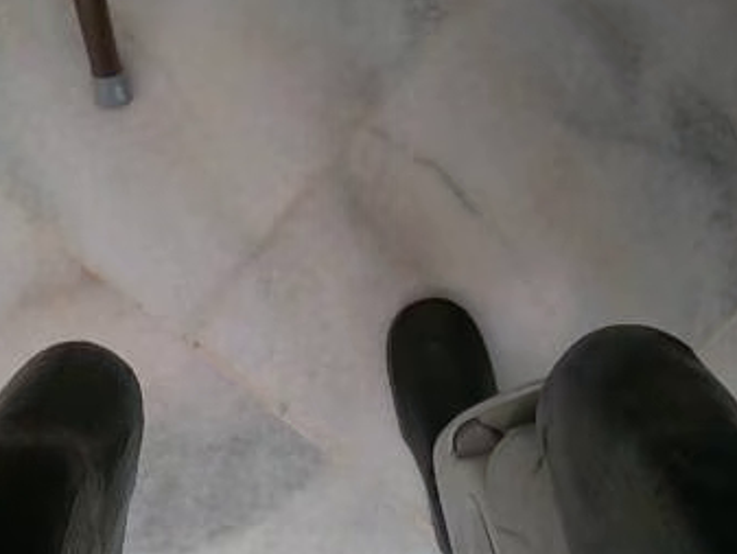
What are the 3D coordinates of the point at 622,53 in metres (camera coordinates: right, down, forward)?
(0.167, -0.148, 0.624)

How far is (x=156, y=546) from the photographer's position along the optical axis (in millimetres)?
615

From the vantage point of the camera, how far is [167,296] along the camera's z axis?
2.022 ft

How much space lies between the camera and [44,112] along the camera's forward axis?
614mm

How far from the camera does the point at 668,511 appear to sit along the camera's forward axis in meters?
0.075

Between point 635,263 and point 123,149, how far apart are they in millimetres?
359

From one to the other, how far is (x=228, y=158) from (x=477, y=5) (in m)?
0.196

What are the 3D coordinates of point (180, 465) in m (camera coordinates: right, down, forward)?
(-0.134, 0.133, 0.616)

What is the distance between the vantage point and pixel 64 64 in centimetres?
61.4

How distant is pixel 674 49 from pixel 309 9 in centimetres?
24.4

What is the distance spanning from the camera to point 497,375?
622 millimetres

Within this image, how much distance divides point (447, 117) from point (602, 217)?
4.92 inches

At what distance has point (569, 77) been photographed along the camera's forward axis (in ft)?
2.048

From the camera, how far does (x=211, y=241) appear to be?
2.026 ft

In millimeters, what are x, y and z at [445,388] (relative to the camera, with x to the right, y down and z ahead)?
(49, 72, 580)

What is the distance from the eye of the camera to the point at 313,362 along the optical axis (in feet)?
2.028

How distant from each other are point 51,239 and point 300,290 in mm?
180

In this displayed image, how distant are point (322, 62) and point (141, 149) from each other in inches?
5.46
